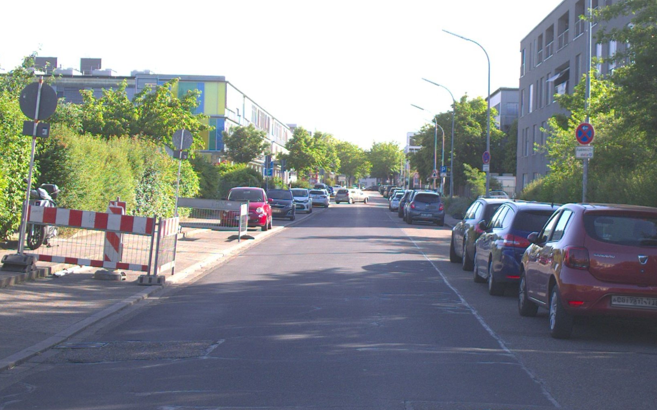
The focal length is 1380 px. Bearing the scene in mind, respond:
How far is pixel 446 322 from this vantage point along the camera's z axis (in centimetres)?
1645

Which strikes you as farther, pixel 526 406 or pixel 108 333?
pixel 108 333

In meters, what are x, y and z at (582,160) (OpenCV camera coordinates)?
(7.58, -1.33, 41.29)

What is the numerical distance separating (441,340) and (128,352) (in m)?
3.29

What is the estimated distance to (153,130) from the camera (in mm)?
51693

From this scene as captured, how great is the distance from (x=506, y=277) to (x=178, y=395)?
10.9 m

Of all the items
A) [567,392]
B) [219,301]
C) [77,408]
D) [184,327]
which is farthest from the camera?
[219,301]

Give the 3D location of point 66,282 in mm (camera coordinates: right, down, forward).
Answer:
(-4059, 1196, 21450)

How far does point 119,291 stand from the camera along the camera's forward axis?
67.4 ft

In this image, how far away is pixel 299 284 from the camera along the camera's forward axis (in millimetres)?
22692

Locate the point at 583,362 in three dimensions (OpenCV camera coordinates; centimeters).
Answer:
(246, 151, 1332)

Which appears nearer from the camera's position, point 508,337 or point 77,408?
point 77,408

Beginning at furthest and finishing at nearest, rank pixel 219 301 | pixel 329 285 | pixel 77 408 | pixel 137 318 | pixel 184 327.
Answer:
pixel 329 285, pixel 219 301, pixel 137 318, pixel 184 327, pixel 77 408

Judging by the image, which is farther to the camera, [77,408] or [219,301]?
[219,301]

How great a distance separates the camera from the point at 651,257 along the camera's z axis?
48.2 feet

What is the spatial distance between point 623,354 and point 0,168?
1439cm

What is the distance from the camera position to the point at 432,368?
12.0 meters

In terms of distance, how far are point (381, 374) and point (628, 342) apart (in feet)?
15.5

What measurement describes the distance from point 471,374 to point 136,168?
2853 centimetres

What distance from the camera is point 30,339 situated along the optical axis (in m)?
14.3

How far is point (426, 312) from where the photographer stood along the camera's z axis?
695 inches

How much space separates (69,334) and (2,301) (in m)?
2.96

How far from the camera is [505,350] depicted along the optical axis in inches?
550
